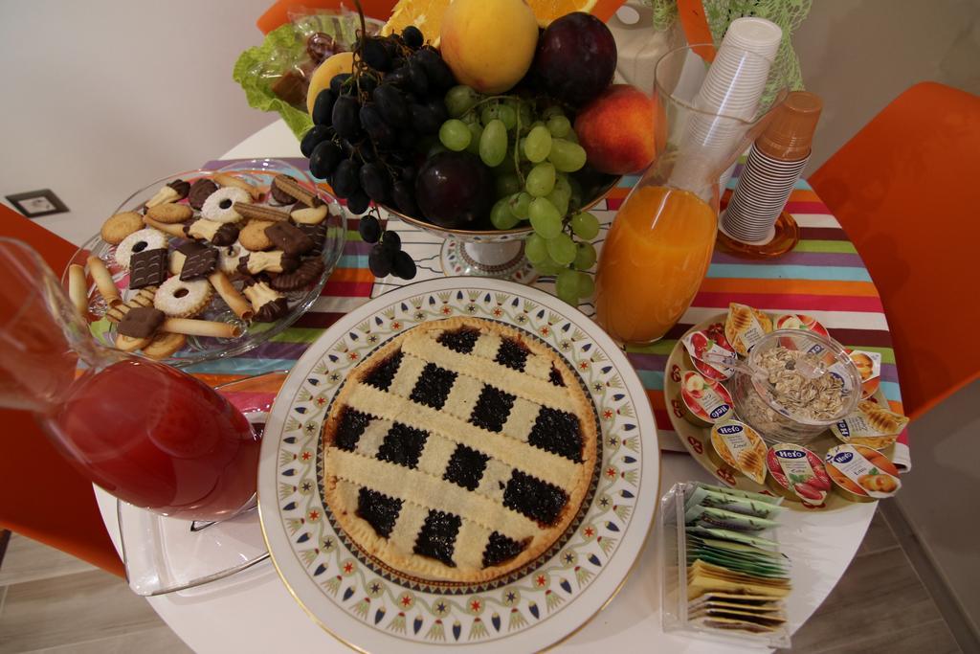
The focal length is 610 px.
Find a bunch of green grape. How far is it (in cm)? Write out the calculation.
Pixel: (529, 179)
Edges: (468, 87), (592, 291)
Apparent size = √((592 − 468)² + (291 − 87)²) = 239 px
Real size ≈ 19.2 cm
Depth = focal length × real size / apparent size = 610 × 19.2 / 239 = 49.0 cm
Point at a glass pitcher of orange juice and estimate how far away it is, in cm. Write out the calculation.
Pixel: (679, 190)
Edges: (622, 339), (731, 48)
Apparent size = √((731 − 622)² + (339 − 48)²) = 311 px
Real size ≈ 25.7 cm
Depth = focal length × real size / apparent size = 610 × 25.7 / 311 = 50.4 cm
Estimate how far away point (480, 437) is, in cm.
48.6
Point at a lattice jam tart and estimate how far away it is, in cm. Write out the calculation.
Pixel: (458, 451)
Edges: (329, 506), (586, 398)
Apparent size = √((586 − 329)² + (506 − 398)²) = 279 px
Real size ≈ 21.7 cm
Depth = focal length × real size / apparent size = 610 × 21.7 / 279 = 47.4 cm
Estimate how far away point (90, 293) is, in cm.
63.2
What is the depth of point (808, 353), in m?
0.51
